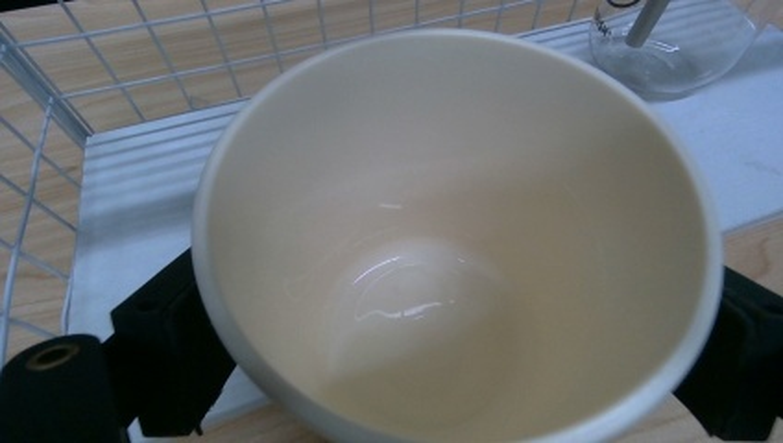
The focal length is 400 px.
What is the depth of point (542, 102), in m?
0.090
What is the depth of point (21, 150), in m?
0.215
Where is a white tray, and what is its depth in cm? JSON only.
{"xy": [130, 198], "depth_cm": 17.8}
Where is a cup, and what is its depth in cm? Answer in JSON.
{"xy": [453, 250], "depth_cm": 12.5}
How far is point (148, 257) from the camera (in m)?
0.162
